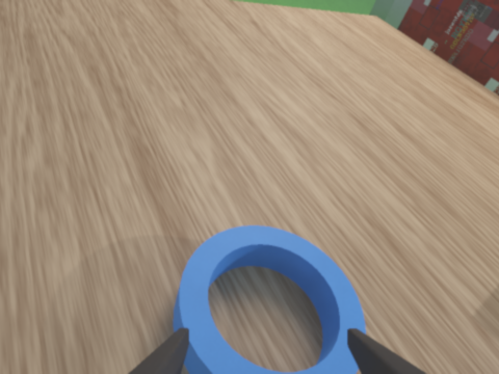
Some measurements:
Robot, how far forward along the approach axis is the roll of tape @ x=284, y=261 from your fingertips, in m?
0.113 metres
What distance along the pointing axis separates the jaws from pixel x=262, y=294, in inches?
4.2 inches
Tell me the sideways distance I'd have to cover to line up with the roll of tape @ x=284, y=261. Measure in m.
0.017 metres right
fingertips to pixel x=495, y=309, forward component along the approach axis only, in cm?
15.1 centimetres
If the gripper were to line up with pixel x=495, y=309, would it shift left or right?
right
